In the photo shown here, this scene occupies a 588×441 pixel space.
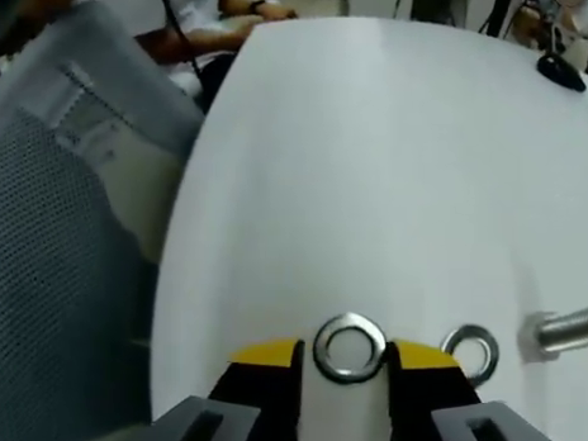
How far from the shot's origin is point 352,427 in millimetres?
97

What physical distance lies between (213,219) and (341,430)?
0.138 meters

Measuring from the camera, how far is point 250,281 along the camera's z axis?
141 millimetres

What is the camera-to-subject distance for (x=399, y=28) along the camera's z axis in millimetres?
274

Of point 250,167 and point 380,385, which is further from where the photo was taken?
point 250,167

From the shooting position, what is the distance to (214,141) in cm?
19.9

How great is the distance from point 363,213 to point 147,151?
0.159m

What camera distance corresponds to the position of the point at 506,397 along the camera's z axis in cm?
8.5

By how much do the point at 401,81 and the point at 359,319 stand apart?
0.207 metres

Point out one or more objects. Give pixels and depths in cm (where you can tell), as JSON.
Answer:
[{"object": "mesh chair", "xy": [36, 284]}, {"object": "upright bolt", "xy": [579, 327]}, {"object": "washer", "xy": [350, 319], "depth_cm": 12.1}]

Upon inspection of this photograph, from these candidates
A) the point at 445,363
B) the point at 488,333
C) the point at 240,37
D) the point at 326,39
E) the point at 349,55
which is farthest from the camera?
the point at 240,37

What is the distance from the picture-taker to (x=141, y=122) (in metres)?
0.168

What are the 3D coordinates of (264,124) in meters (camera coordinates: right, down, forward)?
(-0.024, -0.073, 0.198)

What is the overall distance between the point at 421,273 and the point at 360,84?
0.171 metres

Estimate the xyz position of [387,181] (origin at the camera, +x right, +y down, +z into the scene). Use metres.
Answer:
(0.057, -0.024, 0.158)

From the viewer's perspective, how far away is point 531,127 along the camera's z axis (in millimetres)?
167

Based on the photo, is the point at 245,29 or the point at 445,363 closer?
the point at 445,363

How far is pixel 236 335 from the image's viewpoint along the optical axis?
0.421 feet
